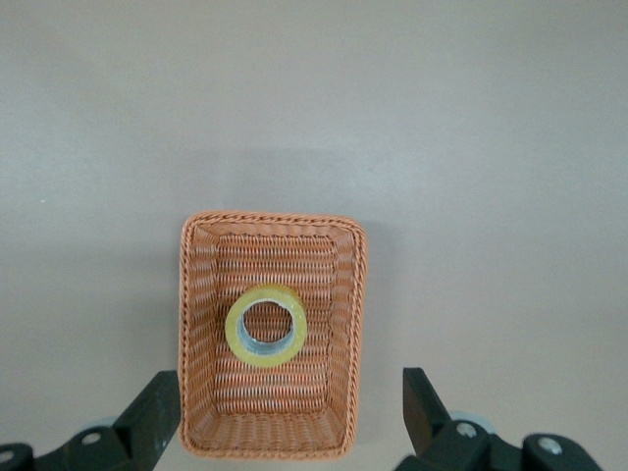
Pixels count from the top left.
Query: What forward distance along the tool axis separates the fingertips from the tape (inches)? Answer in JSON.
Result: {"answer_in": 13.7}
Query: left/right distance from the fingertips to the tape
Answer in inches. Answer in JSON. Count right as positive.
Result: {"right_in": -2.7}
